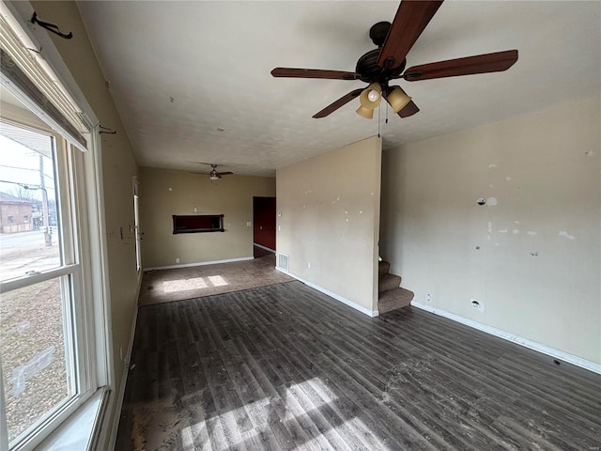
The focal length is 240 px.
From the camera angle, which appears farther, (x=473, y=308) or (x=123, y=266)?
(x=473, y=308)

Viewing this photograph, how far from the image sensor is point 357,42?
154cm

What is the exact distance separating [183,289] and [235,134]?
3.19 metres

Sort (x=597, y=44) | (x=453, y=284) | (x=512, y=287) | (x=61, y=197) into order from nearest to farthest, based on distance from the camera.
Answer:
(x=61, y=197)
(x=597, y=44)
(x=512, y=287)
(x=453, y=284)

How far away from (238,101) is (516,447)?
11.4 ft

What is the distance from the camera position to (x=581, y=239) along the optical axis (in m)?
2.37

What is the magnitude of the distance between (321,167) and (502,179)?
268cm

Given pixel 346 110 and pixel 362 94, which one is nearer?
pixel 362 94

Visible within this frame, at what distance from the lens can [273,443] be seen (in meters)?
1.59

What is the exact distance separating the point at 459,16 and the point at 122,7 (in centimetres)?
183

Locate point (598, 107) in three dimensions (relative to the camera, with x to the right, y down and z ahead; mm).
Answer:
(2825, -1117, 2232)

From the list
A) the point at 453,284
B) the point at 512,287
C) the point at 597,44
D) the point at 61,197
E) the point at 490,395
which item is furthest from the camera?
the point at 453,284

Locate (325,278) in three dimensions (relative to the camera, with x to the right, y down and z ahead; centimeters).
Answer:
(48, 102, 451)

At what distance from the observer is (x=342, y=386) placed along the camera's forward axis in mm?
2107

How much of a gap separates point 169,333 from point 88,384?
1.69m

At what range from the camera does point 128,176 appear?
3168 mm

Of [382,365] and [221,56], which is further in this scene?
[382,365]

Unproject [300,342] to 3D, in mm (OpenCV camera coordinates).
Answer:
(6, 1400, 2822)

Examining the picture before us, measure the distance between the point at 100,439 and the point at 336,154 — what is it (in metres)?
4.10

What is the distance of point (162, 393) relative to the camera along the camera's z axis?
2016mm

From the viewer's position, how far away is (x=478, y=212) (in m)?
3.10

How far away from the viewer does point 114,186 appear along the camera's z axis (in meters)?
2.07

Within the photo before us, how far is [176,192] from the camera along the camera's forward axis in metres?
6.19
